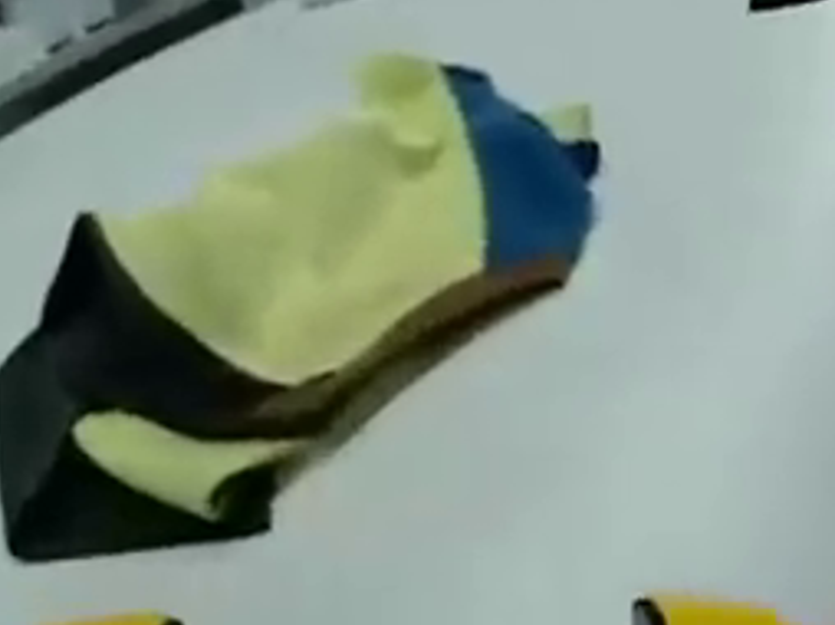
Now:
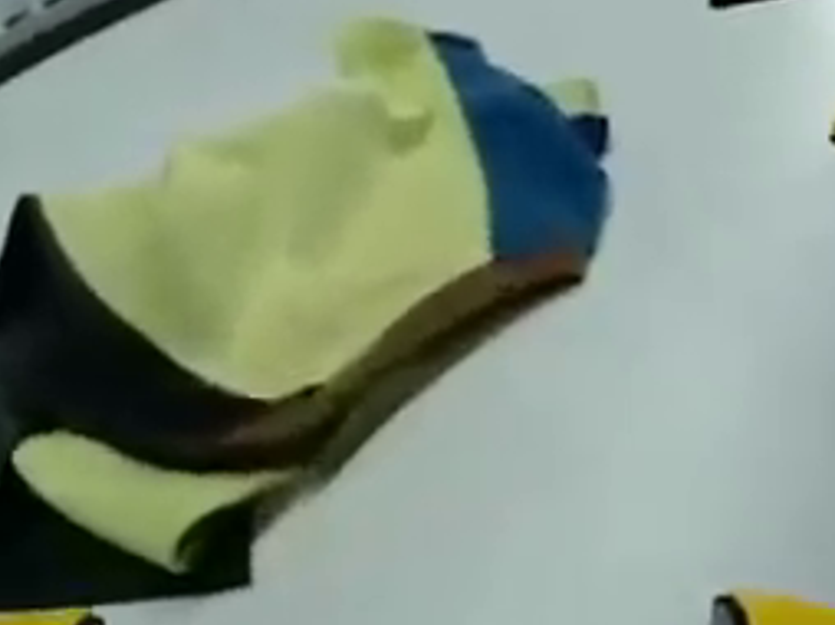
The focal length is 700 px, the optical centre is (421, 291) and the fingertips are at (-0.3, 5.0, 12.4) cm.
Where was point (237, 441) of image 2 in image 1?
[262, 415]
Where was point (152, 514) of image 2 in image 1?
[190, 474]
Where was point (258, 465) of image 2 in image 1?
[278, 435]
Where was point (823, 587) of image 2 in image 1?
[763, 580]
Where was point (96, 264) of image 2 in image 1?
[146, 272]
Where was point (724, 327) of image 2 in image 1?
[689, 324]
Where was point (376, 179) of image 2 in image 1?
[388, 200]
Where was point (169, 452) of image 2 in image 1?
[205, 425]
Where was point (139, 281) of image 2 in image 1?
[183, 286]
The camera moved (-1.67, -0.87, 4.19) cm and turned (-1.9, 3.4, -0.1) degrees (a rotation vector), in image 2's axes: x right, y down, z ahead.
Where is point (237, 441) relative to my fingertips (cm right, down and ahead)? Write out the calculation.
Match in image 1: (262, 415)
Lens distortion: small
Corrected for the turn = (262, 415) rotated by (1.9, -3.4, 0.1) degrees = (218, 393)
Parallax in y = 393 - 441 = -48 px
Pixels from centre = 393 - 291 = 102 px
Depth = (focal length · move down - pixels from centre · move ahead) / parallax = (700 · (-0.87) - 102 · 4.19) / (-48) = (-609 - 427.38) / (-48) = -1036.38 / (-48) = 21.6 cm
Right of the camera ≈ -5.9 cm
Down from the camera ≈ 4.8 cm
From the fingertips = (right, down, depth) - fingertips = (-5.9, 4.8, 21.6) - (-0.3, 5.0, 12.4) = (-5.6, -0.2, 9.2) cm
Is that point where the fingertips would close? no
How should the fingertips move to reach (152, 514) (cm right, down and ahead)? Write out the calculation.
Match in image 1: (190, 474)
Lens distortion: too large to triangulate
Estimated depth ≈ 18.5 cm
Right of the camera ≈ -7.8 cm
Down from the camera ≈ 6.5 cm
From the fingertips = (right, down, depth) - fingertips = (-7.8, 6.5, 18.5) - (-0.3, 5.0, 12.4) = (-7.5, 1.5, 6.1) cm
Is that point where the fingertips would close? no
